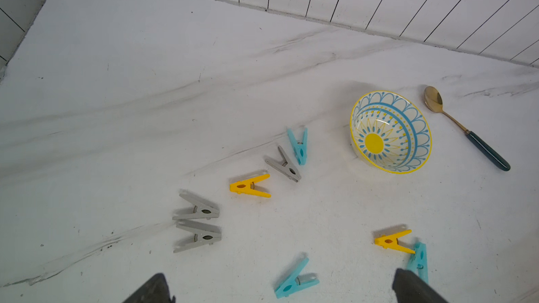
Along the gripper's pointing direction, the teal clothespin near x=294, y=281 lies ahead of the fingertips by 12.1 cm.
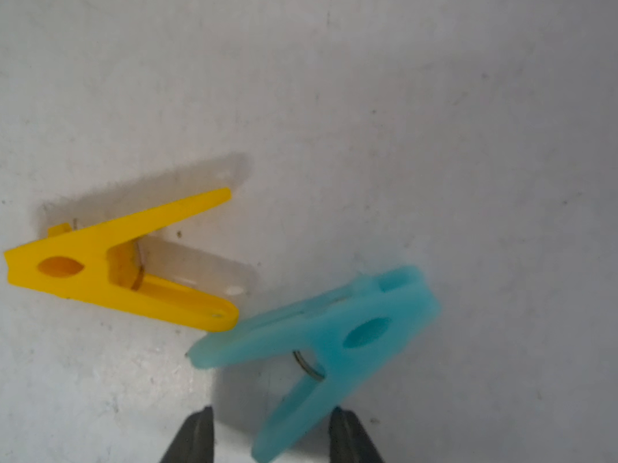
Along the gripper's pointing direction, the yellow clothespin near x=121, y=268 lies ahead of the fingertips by 1.3 cm.
